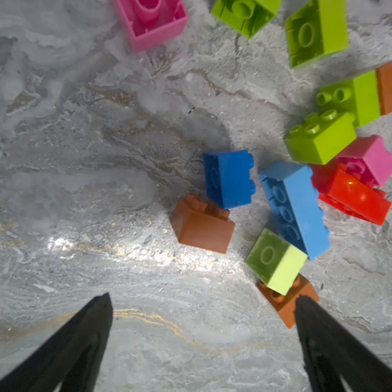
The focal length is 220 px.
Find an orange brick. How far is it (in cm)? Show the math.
Position in the image: (284, 301)
Endpoints: (272, 306), (307, 279)
Apparent size = sqrt((307 - 272)^2 + (306 - 279)^2) = 44 px
Real size ≈ 3.2 cm
Distance = focal length * real size / apparent size = 220 * 3.2 / 44 = 16.0 cm
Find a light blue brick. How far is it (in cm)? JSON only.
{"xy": [294, 206], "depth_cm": 14.7}
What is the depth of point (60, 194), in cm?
13.6
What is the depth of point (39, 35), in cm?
12.0
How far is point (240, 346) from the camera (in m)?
0.194
